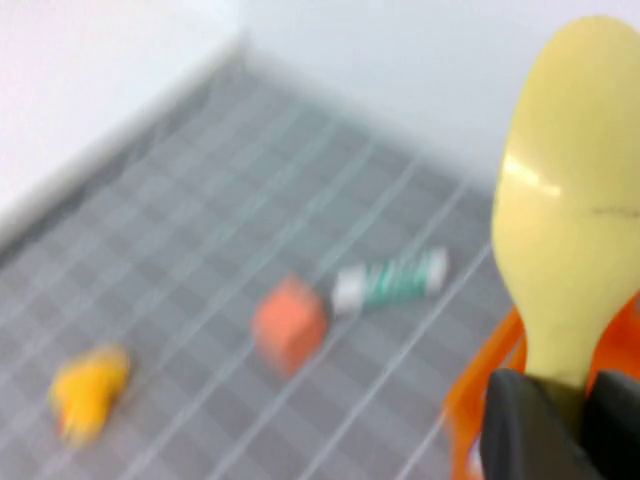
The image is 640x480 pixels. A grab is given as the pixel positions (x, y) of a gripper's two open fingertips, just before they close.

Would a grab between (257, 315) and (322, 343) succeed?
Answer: Yes

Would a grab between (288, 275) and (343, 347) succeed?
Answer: No

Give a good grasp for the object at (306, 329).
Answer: [[268, 287], [322, 361]]

